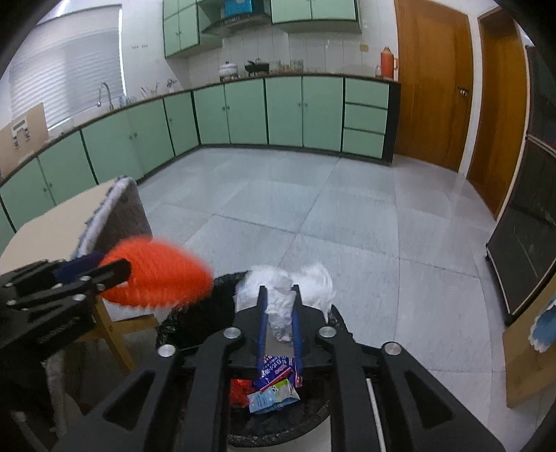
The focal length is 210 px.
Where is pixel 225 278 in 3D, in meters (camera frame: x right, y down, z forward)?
(-0.111, 0.088, 0.426)

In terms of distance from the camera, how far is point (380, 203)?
1199 millimetres

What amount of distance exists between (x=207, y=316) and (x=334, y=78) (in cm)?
187.8

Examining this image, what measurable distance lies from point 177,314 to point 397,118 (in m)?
1.937

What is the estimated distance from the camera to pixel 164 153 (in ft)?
6.206

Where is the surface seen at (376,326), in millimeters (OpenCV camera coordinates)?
(328, 306, 622)

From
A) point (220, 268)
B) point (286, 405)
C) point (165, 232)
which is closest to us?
point (286, 405)

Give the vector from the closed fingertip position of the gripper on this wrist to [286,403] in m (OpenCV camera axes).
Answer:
(0.015, 0.328, 0.228)

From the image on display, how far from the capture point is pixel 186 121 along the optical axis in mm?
2029

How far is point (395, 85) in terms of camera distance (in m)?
1.211

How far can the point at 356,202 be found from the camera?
1.213m

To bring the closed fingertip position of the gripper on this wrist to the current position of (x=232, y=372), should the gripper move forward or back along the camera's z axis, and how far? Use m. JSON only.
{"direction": "back", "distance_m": 0.064}

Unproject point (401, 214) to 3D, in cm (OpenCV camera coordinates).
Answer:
(72.9, -12.9, 111.3)

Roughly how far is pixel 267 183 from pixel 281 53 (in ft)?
5.760

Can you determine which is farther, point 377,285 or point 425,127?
point 425,127

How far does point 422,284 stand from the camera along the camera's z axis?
2.382 feet

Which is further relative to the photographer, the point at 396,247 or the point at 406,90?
the point at 406,90

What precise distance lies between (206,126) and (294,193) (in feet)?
5.326

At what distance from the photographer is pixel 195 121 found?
7.042 feet

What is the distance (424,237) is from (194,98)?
2578 mm

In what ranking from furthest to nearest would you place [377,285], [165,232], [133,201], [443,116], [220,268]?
1. [443,116]
2. [165,232]
3. [220,268]
4. [377,285]
5. [133,201]

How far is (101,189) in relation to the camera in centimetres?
35.6

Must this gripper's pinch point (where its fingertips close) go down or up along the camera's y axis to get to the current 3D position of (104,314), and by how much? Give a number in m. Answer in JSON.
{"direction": "down", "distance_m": 0.124}

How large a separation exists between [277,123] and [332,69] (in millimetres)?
937

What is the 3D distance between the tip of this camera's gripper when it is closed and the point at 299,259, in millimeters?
762

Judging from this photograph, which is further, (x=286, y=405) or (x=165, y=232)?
(x=165, y=232)

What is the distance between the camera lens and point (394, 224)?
1036mm
